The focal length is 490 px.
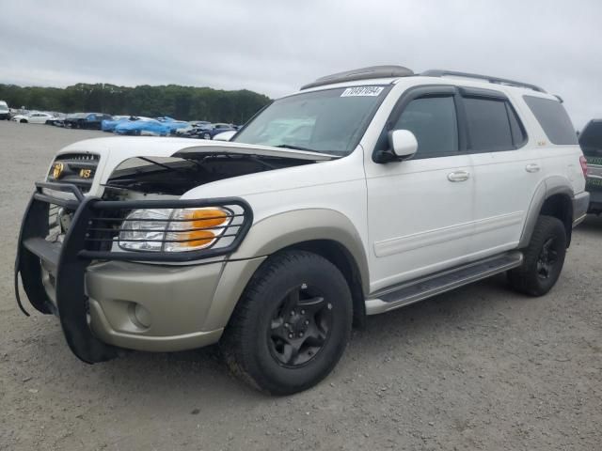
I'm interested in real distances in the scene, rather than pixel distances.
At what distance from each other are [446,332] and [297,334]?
154cm

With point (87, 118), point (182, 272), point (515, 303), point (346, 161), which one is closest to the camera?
point (182, 272)

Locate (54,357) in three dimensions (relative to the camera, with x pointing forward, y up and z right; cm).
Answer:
(317, -85, -159)

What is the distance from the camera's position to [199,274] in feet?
7.64

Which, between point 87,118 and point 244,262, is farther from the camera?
point 87,118

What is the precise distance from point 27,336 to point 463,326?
127 inches

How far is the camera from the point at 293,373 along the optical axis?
9.03ft

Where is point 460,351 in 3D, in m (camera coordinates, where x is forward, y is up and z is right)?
(3.46, -0.89, 1.12)

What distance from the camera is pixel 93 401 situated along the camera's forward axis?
2.73m

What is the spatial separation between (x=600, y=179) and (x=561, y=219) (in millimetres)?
3444

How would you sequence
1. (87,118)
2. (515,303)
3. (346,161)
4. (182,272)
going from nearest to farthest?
1. (182,272)
2. (346,161)
3. (515,303)
4. (87,118)

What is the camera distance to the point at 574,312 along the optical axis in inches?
170

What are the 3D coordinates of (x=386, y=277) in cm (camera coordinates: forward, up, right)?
(321, -34, 56)

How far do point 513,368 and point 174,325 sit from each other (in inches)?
87.9

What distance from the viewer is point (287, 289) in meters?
2.62

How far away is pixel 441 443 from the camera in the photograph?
2.47 m

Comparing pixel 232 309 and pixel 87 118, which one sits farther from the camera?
pixel 87 118

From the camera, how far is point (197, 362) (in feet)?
10.5

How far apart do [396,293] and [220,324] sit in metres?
1.31

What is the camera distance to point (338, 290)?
2848 millimetres

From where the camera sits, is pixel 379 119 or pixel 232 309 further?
pixel 379 119

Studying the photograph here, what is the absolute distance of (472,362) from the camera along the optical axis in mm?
3305

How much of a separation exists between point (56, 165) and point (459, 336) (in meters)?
3.04
